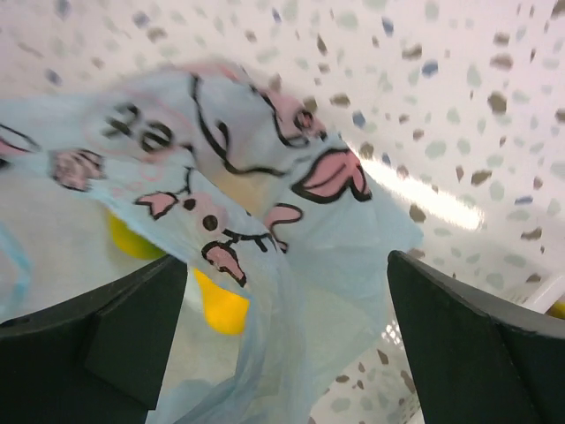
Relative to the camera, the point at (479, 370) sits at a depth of 7.8 cm.
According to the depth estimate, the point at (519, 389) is 6.5 cm from the camera.
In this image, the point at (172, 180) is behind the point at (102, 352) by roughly 13.7 cm.
